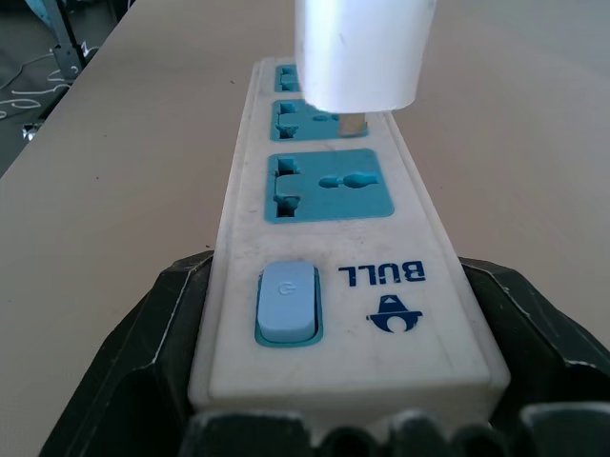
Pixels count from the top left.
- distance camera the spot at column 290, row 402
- About 2.5 in from the camera.
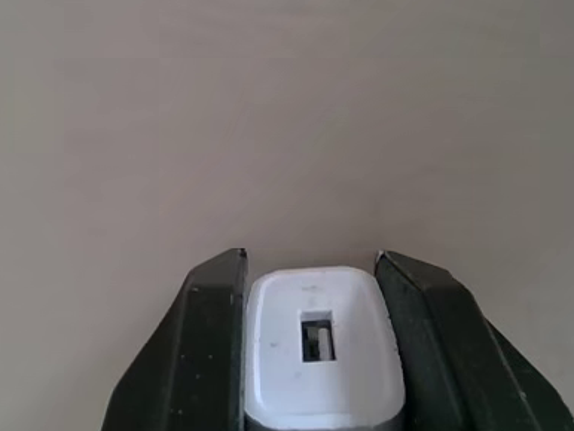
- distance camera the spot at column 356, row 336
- About 3.3 in from the camera.
